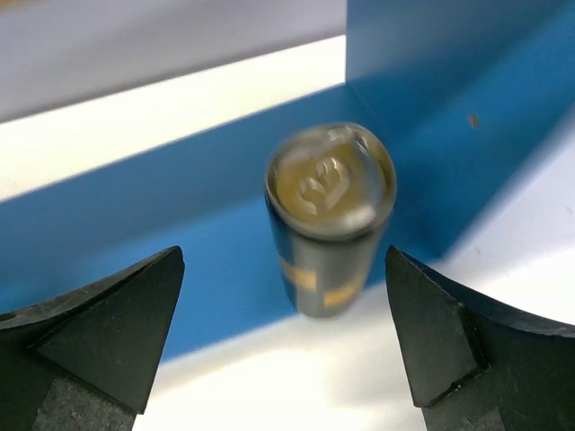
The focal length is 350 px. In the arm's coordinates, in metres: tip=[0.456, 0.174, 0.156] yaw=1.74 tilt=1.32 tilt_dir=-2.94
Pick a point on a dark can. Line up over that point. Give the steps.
Dark can: at (330, 179)
Spot straight below the gripper: (301, 292)
Gap right in the image: about 0.022 m
Gap up in the image: about 0.030 m
Image right, in the arm's axes = (cos(yaw), sin(yaw)) = (cos(1.74), sin(1.74)) = (-0.168, 0.986)
Image up, in the arm's axes = (-sin(yaw), cos(yaw)) = (-0.986, -0.168)
Move = gap right * image right + gap up * image up = 0.022 * (-0.168, 0.986) + 0.030 * (-0.986, -0.168) = (-0.033, 0.017) m
New position = tip + move = (0.456, 0.174) + (-0.033, 0.017) = (0.423, 0.191) m
Length of the move = sqrt((-0.033)^2 + 0.017^2) = 0.037 m
Lined up before moving (within 0.02 m)? 0.037 >= 0.02, so no
